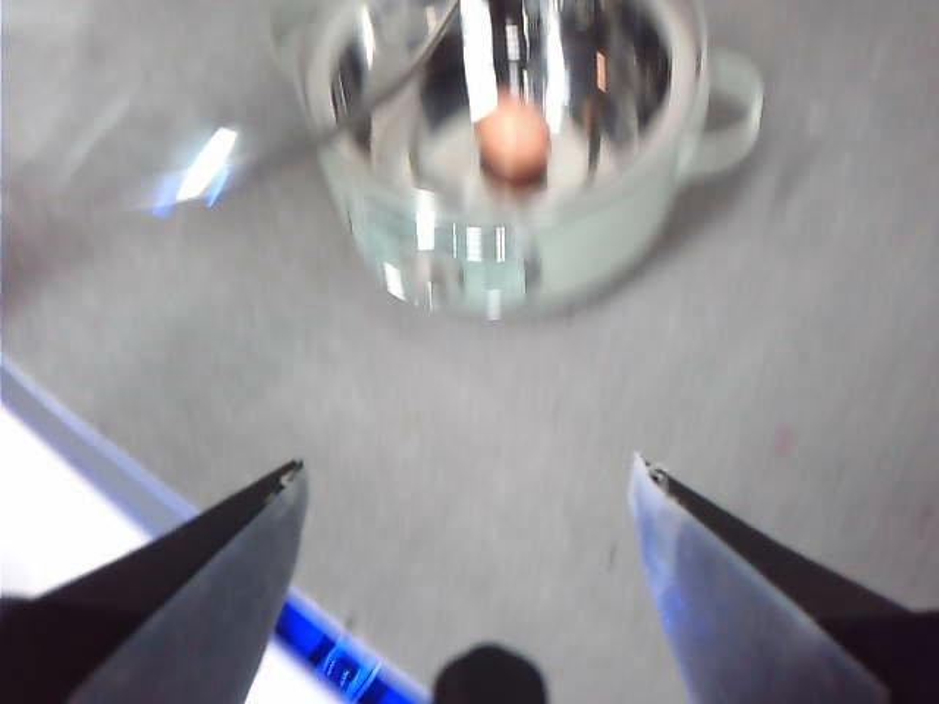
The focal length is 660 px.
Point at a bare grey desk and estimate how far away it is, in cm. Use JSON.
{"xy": [484, 426], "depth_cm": 43.7}
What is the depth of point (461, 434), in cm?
43.6
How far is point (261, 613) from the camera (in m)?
0.11
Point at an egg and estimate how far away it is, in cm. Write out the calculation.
Location: (512, 140)
Opposite edges: (512, 94), (512, 187)
Span in the image = 187 - 94 = 93 px
True span ≈ 6.4 cm
Distance = focal length · true span / span in the image = 660 · 6.4 / 93 = 45.4 cm
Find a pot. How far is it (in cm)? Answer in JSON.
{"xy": [587, 220], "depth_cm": 35.6}
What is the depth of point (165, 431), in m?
0.45
